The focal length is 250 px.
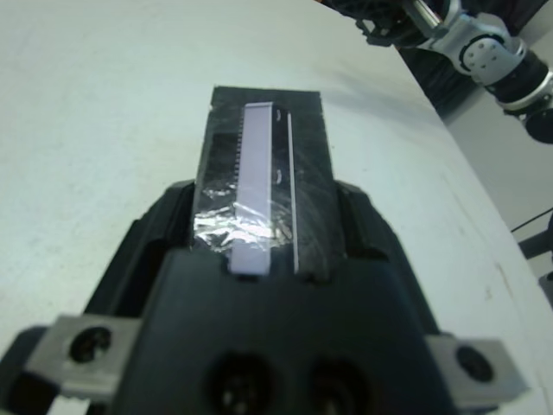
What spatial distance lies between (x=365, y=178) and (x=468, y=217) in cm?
8.9

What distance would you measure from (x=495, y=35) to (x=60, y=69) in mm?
424

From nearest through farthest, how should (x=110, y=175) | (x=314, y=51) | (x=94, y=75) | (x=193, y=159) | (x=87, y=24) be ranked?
(x=110, y=175)
(x=193, y=159)
(x=94, y=75)
(x=87, y=24)
(x=314, y=51)

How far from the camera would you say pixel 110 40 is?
232mm

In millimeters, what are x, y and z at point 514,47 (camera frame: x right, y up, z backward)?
(284, 181, -271)

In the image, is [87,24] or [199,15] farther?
[199,15]

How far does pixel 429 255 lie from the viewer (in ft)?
0.531

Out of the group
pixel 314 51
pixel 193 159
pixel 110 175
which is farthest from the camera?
pixel 314 51

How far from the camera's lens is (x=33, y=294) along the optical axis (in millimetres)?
94

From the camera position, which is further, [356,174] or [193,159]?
[356,174]

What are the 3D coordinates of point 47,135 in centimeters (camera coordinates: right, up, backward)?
(-12.1, 4.2, -14.3)

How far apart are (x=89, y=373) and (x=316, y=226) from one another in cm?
6.7

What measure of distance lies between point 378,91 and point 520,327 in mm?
286

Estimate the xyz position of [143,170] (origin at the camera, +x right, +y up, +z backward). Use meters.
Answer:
(-0.067, 0.022, -0.145)

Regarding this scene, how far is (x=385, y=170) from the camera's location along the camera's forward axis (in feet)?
0.700

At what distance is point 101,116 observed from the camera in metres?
0.165

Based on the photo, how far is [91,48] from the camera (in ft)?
0.702

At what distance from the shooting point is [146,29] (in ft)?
0.873

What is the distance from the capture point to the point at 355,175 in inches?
7.77

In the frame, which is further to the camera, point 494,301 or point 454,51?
point 454,51

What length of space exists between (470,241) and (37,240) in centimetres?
25.7

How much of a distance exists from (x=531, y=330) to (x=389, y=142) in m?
0.175

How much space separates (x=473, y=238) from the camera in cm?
18.5
